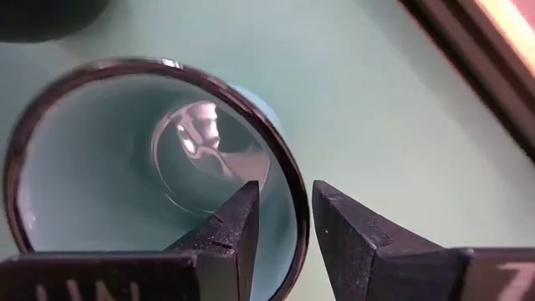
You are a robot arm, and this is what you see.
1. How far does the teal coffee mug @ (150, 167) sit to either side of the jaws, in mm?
81 mm to the left, more or less.
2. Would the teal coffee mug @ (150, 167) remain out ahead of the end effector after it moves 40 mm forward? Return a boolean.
true
